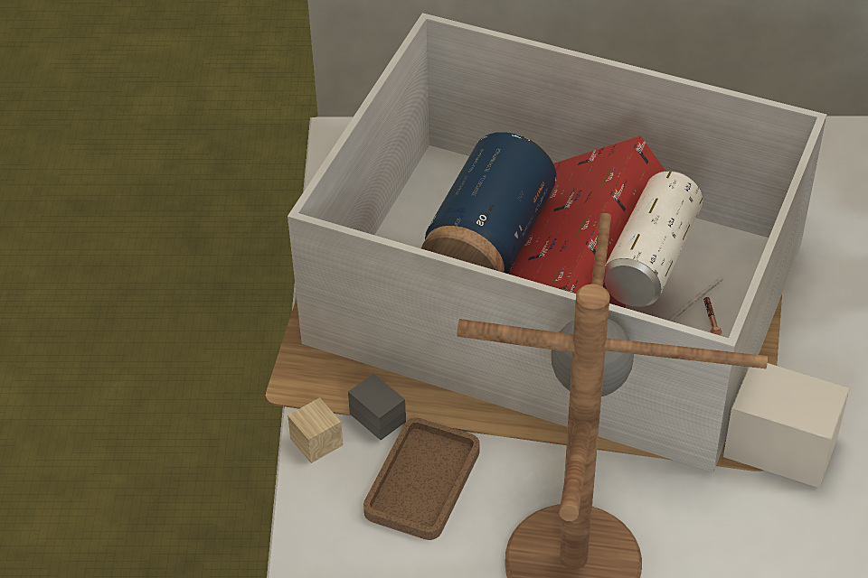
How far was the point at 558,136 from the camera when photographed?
174.6 cm

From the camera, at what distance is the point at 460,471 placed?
5.037ft

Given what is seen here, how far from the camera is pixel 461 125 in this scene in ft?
5.87

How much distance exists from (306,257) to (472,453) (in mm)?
226

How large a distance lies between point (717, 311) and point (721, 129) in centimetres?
17.1

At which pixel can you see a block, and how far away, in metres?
(315, 430), 1.541 metres

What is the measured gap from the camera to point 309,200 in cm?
154.6

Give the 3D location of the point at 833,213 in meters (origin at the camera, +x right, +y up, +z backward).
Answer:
(0.399, 0.075, -1.758)

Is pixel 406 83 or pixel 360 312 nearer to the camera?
pixel 360 312

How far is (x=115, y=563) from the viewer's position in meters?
2.59

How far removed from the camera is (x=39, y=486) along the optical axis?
8.829ft

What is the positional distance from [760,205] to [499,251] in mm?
317

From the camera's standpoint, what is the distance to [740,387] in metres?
1.52

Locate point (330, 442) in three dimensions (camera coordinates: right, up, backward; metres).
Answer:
(-0.092, -0.137, -1.558)

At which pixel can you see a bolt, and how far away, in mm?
(712, 317), 1650 mm

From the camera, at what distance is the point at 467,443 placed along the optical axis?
5.141 feet

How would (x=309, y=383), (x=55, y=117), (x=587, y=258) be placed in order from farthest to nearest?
(x=55, y=117) → (x=309, y=383) → (x=587, y=258)

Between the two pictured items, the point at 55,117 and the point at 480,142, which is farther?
the point at 55,117

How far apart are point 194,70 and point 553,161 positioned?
169.8 centimetres
